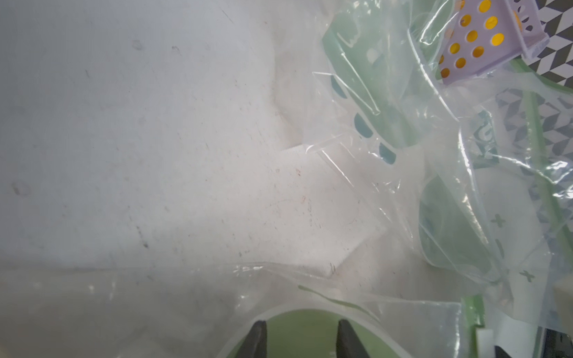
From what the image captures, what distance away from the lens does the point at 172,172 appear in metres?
0.10

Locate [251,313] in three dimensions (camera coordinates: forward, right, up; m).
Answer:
(0.103, -0.016, -0.058)

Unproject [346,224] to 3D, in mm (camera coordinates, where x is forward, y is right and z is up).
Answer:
(149, 39, -28)

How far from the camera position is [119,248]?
0.274 ft

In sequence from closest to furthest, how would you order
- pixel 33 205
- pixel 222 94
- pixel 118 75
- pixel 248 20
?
pixel 33 205
pixel 118 75
pixel 222 94
pixel 248 20

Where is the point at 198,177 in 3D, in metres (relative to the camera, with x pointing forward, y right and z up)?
(0.105, -0.040, 0.000)

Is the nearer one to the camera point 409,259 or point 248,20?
point 248,20

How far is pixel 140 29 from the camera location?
108 mm

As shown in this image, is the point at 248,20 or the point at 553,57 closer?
the point at 248,20

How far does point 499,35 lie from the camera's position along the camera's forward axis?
0.636 feet

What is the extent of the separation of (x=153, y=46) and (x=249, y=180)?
71 mm

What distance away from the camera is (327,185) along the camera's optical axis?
0.15 meters

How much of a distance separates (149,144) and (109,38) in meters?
0.04

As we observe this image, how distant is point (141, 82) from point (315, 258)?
117mm

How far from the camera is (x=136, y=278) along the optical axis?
84 mm

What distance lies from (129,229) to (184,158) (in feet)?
0.11

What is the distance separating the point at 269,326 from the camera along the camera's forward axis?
0.09 meters

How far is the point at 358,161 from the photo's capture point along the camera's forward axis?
0.542 feet

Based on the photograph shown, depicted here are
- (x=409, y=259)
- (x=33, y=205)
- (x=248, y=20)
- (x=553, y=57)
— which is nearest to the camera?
(x=33, y=205)

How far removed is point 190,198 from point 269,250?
4.5 cm

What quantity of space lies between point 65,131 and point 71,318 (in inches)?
2.34

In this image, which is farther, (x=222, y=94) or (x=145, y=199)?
(x=222, y=94)

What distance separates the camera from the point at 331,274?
13.3cm
